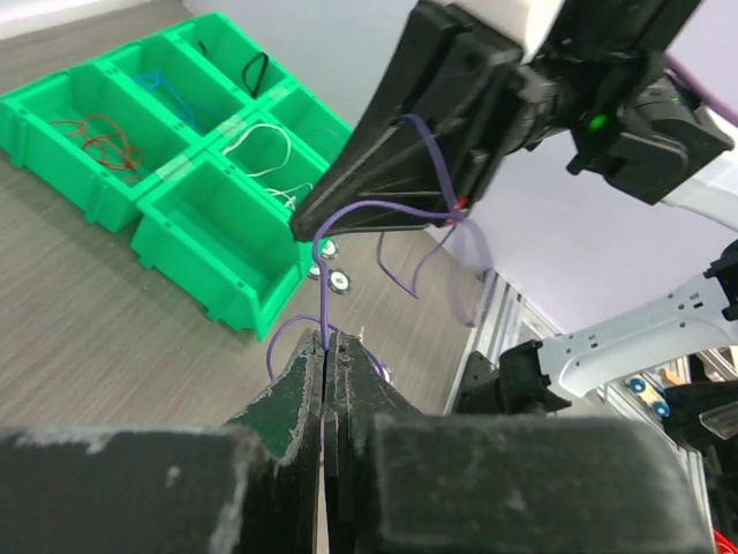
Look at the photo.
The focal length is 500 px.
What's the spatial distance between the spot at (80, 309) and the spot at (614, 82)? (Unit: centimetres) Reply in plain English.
Just about 46.5 cm.

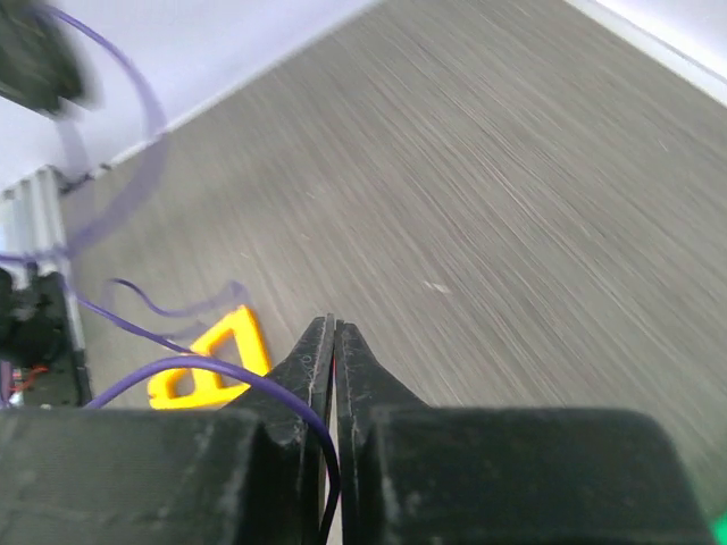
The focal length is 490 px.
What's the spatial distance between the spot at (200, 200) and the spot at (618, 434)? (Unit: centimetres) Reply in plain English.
Just about 62.7 cm.

